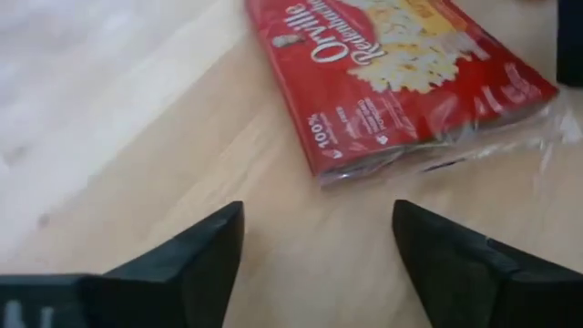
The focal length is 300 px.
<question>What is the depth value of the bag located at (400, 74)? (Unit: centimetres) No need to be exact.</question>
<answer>Roughly 13 cm</answer>
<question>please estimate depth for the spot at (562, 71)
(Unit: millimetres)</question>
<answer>Roughly 122 mm</answer>
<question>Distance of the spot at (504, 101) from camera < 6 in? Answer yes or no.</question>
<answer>Yes</answer>
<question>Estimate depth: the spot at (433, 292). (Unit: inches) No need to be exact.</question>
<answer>Roughly 3 in</answer>
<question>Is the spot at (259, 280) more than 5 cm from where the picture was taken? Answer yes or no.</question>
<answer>Yes</answer>
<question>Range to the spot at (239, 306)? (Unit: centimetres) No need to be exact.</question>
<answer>Roughly 10 cm</answer>
